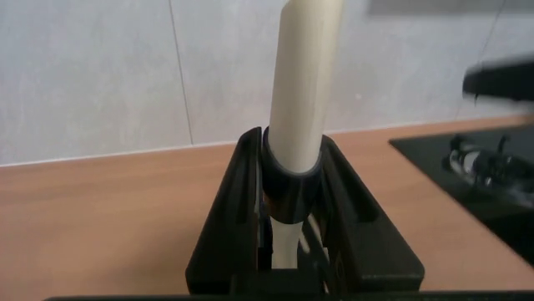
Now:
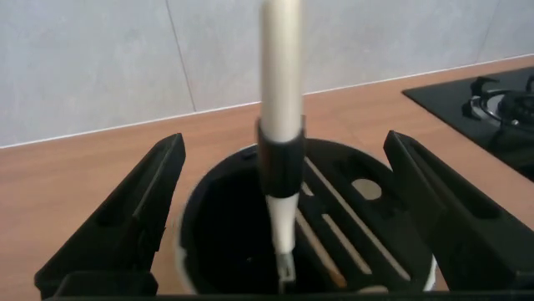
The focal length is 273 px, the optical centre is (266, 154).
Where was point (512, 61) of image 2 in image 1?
[488, 119]
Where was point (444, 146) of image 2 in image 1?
[424, 199]
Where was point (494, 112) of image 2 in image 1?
[469, 168]
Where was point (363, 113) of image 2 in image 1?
[351, 159]
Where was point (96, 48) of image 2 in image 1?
[104, 79]
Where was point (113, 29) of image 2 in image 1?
[124, 64]
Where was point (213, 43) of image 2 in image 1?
[216, 83]
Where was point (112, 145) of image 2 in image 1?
[109, 173]
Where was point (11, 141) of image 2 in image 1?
[5, 159]
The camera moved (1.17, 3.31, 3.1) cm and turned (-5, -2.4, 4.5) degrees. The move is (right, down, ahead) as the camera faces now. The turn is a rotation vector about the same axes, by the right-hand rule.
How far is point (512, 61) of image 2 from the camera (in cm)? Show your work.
Match in image 1: (488, 119)
Lens distortion: too large to triangulate
Depth by eye ≈ 88.7 cm
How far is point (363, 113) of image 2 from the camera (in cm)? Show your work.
Match in image 1: (351, 159)
Lens distortion: small
Corrected for the turn = (351, 159) rotated by (5, 2.4, -4.5) degrees = (363, 128)
Parallax in y = 128 - 113 = 15 px
Pixels from centre = 128 - 154 = -26 px
Depth = (focal length × move down - pixels from centre × move ahead) / parallax = (273 × 3.31 - (-26) × 3.1) / 15 = (903.63 - (-80.6)) / 15 = 984.23 / 15 = 65.6 cm
